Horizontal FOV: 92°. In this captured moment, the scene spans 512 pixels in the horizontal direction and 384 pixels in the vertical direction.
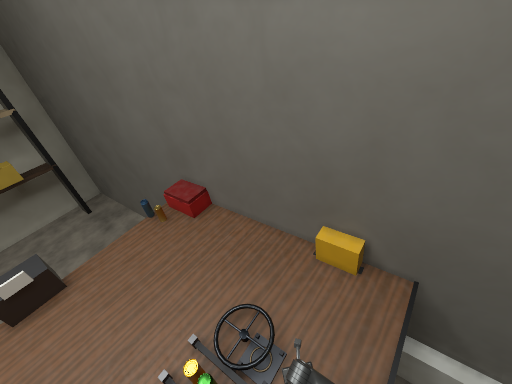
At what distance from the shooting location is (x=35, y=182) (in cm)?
351.8

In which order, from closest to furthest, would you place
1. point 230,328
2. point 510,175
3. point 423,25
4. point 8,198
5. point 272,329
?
point 423,25 → point 510,175 → point 272,329 → point 230,328 → point 8,198

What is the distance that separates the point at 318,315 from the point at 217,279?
0.59 m

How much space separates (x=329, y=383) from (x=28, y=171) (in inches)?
164.26

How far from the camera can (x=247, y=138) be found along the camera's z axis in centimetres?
135.3

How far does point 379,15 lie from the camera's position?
0.73 meters

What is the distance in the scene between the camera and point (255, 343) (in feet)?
3.50

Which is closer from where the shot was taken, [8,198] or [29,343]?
[29,343]

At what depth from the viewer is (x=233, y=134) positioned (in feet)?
4.60

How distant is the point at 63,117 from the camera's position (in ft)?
10.15

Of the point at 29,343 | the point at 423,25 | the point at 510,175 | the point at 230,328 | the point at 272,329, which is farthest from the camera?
the point at 29,343

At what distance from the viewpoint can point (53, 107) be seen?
3103 millimetres

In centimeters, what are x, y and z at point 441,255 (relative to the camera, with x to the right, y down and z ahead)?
(79.7, 27.3, 105.6)

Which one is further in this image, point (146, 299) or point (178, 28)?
point (146, 299)

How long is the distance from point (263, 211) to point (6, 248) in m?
4.02

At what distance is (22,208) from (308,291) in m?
4.20

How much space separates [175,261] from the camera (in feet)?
5.24

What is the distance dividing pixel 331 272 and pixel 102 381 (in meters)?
1.21

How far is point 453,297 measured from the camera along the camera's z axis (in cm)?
114.2

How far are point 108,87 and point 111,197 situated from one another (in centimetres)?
252.1

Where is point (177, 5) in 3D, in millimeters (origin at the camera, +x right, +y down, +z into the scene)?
(-361, -857, 1130)

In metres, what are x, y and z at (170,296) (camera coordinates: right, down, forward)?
(-0.486, 0.594, 1.397)

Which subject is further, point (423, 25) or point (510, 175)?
point (510, 175)
